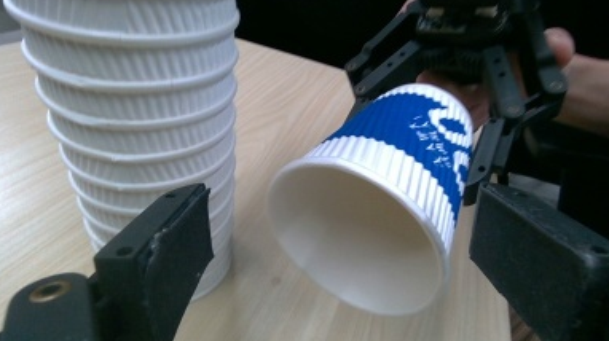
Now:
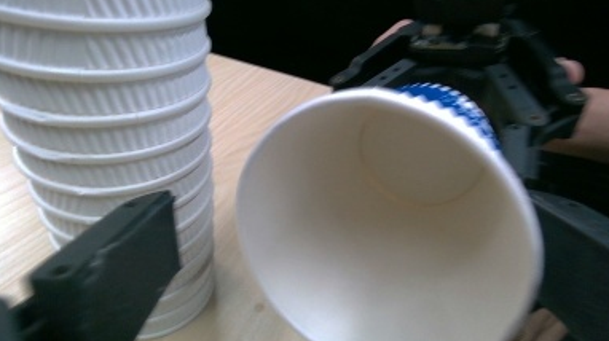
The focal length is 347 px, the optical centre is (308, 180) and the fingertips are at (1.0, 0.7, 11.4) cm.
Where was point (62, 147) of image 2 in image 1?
[99, 112]
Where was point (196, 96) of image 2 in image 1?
[226, 66]
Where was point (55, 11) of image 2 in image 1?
out of view
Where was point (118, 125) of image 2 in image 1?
[153, 91]
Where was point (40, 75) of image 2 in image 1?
[81, 39]
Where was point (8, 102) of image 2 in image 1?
[47, 66]
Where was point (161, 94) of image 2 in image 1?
[195, 62]
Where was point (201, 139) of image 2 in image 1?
[228, 110]
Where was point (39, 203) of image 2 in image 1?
[71, 168]
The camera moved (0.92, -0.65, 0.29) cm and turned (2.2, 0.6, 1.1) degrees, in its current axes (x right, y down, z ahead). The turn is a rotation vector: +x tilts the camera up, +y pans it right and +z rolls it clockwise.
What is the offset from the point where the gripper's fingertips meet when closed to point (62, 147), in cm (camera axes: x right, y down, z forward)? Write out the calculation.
Same point in image 1: (99, 112)
Lens distortion: small
Corrected for the turn = (99, 112) rotated by (-2.2, -0.6, -1.1) degrees = (94, 129)
Shift in x = 94 - 62 = 32 px
Pixels from centre = 94 - 308 = -214 px
Depth = (focal length × move right - pixels from centre × move ahead) / shift = (347 × 0.92 - (-214) × 0.29) / 32 = (319.24 - (-62.06)) / 32 = 381.3 / 32 = 11.9 cm
Right of the camera = (x - centre x) × depth / focal length = (62 - 308) × 11.9 / 347 = -8.4 cm
Down from the camera = (y - centre y) × depth / focal length = (147 - 180) × 11.9 / 347 = -1.1 cm
Offset = (right, down, depth) - fingertips = (-8.4, -1.1, 11.9) - (1.0, 0.7, 11.4) = (-9.4, -1.8, 0.5) cm
Would closing now pinch that exact spot? no
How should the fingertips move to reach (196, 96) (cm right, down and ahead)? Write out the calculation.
Same point in image 1: (226, 66)
Lens distortion: small
Corrected for the turn = (226, 66) rotated by (-2.2, -0.6, -1.1) degrees = (221, 82)
Shift in x = 221 - 196 = 25 px
Pixels from centre = 221 - 308 = -87 px
Depth = (focal length × move right - pixels from centre × move ahead) / shift = (347 × 0.92 - (-87) × 0.29) / 25 = (319.24 - (-25.23)) / 25 = 344.47 / 25 = 13.8 cm
Right of the camera = (x - centre x) × depth / focal length = (196 - 308) × 13.8 / 347 = -4.5 cm
Down from the camera = (y - centre y) × depth / focal length = (96 - 180) × 13.8 / 347 = -3.3 cm
Offset = (right, down, depth) - fingertips = (-4.5, -3.3, 13.8) - (1.0, 0.7, 11.4) = (-5.5, -4.0, 2.4) cm
Would closing now pinch that exact spot? no
